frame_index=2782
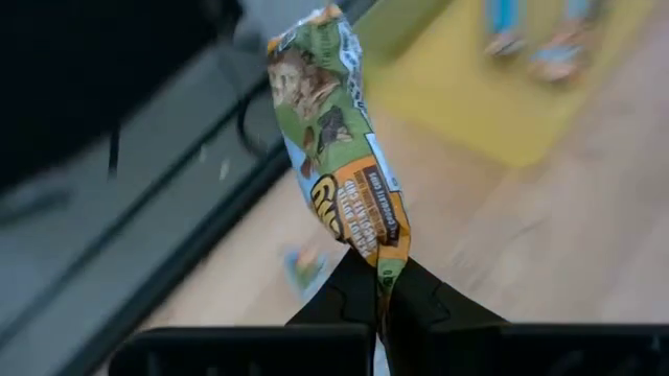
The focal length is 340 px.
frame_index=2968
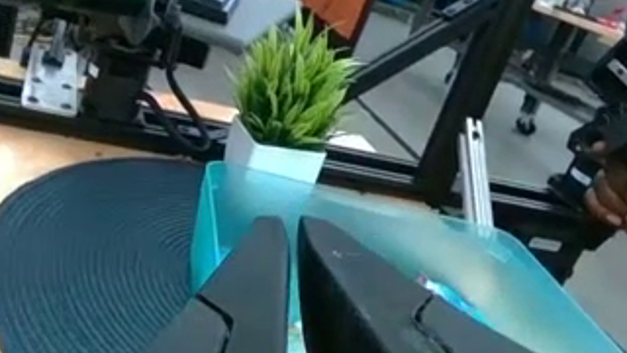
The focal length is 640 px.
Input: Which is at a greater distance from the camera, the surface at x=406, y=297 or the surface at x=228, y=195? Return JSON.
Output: {"answer": "surface at x=228, y=195"}
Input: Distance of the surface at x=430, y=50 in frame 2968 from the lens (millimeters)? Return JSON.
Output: {"answer_mm": 649}
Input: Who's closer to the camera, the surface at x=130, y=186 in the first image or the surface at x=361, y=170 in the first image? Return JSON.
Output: {"answer": "surface at x=361, y=170 in the first image"}
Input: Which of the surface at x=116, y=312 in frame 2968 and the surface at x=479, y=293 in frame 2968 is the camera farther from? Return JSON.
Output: {"answer": "surface at x=479, y=293 in frame 2968"}
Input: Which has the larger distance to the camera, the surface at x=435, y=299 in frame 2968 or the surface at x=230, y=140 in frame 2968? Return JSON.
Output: {"answer": "surface at x=230, y=140 in frame 2968"}
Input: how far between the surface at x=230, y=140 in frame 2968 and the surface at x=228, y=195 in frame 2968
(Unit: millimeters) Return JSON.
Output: {"answer_mm": 105}
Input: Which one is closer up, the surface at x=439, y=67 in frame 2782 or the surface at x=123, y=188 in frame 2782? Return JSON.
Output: {"answer": "surface at x=439, y=67 in frame 2782"}
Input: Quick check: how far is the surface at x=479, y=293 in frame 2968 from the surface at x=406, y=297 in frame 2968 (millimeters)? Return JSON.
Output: {"answer_mm": 476}
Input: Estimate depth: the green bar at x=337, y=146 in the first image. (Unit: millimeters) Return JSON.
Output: {"answer_mm": 97}
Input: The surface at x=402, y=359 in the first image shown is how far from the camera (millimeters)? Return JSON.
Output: {"answer_mm": 73}
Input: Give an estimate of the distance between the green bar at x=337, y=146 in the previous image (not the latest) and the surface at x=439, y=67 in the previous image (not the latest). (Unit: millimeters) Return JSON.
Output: {"answer_mm": 283}
